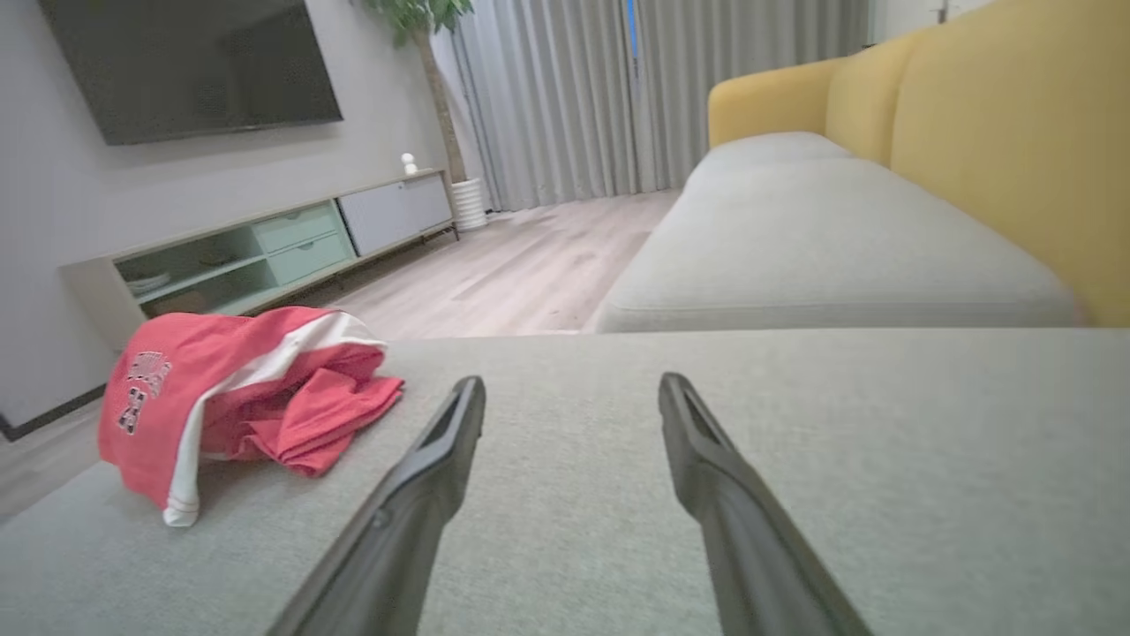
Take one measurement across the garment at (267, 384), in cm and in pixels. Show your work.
Actual size ≈ 23.6 cm
Edges: (100, 449), (379, 341)
Apparent size = √((379 - 100)² + (449 - 341)²) = 299 px
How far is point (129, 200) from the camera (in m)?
1.685
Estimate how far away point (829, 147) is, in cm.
156.0
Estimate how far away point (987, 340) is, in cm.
31.6
